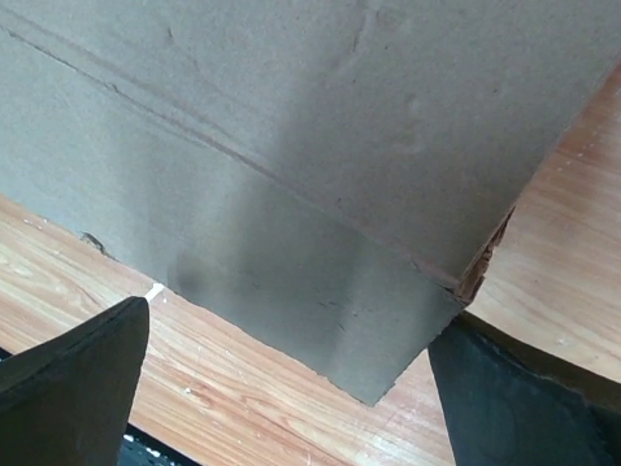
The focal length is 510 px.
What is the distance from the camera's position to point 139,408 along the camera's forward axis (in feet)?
1.004

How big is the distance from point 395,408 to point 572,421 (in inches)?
6.67

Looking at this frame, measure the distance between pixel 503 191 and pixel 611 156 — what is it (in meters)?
0.088

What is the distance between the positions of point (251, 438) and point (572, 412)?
0.772ft

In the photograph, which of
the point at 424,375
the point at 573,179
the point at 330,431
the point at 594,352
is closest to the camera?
the point at 573,179

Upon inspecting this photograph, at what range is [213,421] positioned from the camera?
28.5 cm

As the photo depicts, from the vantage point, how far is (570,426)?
7.3 centimetres

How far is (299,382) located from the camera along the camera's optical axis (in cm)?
24.8

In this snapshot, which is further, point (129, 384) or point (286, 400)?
point (286, 400)

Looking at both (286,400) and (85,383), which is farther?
(286,400)

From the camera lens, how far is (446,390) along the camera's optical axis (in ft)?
0.431

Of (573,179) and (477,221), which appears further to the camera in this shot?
(573,179)

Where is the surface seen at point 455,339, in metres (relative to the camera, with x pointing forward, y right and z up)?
(0.124, 0.035, -0.026)

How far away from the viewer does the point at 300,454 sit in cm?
27.0

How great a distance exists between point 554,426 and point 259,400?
20.5 cm

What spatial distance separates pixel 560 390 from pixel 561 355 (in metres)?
0.126

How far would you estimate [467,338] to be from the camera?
11.6cm

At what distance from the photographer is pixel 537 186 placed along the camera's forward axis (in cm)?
17.2

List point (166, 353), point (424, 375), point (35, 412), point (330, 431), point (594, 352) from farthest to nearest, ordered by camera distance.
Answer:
point (166, 353) → point (330, 431) → point (424, 375) → point (594, 352) → point (35, 412)

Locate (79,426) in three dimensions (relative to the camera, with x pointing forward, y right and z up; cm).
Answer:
(10.0, -4.7, -4.0)

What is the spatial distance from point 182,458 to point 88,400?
0.783ft

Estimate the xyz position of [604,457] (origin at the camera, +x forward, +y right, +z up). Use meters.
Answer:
(0.066, 0.038, -0.029)

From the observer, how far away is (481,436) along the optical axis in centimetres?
10.7
